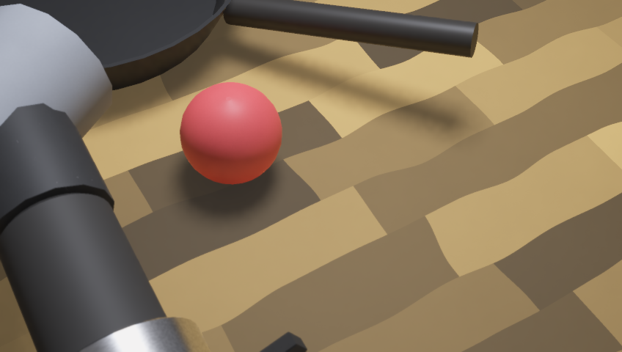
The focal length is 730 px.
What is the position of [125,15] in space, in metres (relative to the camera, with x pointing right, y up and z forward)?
(-0.139, 0.121, 0.545)

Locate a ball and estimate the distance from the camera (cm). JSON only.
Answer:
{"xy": [230, 133], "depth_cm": 41.4}

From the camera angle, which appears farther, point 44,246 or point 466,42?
point 466,42

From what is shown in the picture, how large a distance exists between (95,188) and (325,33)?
22.4 centimetres

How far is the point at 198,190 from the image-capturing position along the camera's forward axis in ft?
1.499

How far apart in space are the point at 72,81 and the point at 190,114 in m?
0.100

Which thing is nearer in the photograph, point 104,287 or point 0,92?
point 104,287

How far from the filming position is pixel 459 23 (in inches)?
17.67

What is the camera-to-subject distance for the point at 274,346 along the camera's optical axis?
25.8 centimetres

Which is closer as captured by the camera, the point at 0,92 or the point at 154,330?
the point at 154,330

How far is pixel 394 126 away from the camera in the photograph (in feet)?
1.622

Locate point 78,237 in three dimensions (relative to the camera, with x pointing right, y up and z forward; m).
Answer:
(-0.091, -0.024, 0.283)

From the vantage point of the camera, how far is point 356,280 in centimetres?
42.3

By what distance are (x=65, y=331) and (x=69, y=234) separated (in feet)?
0.129

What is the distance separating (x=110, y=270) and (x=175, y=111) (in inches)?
9.12

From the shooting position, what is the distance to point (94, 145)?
475 mm

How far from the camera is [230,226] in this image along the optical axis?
0.442 metres

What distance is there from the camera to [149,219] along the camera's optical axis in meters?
0.442
